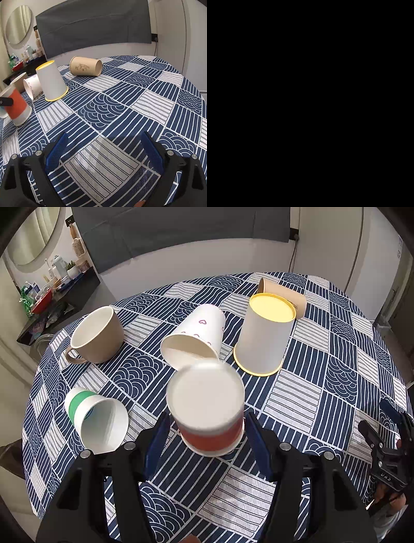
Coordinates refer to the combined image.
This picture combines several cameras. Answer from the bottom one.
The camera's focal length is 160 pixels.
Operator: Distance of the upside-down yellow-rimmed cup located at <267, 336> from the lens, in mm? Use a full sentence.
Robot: The upside-down yellow-rimmed cup located at <267, 336> lies at roughly 158 millimeters from the camera.
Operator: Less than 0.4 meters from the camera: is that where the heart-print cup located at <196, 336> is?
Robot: yes
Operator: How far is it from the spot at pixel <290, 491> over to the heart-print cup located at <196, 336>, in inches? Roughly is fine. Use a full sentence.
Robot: A string stretched from the spot at pixel <290, 491> to the heart-print cup located at <196, 336> would measure 6 inches.
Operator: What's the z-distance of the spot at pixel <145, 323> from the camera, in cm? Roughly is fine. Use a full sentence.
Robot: In this image, the depth of the spot at pixel <145, 323> is roughly 29 centimeters.
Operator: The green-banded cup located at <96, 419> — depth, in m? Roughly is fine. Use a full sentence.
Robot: From the lens, the green-banded cup located at <96, 419> is about 0.20 meters away.
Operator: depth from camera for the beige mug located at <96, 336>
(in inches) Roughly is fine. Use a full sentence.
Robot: In this image, the depth of the beige mug located at <96, 336> is roughly 8 inches.
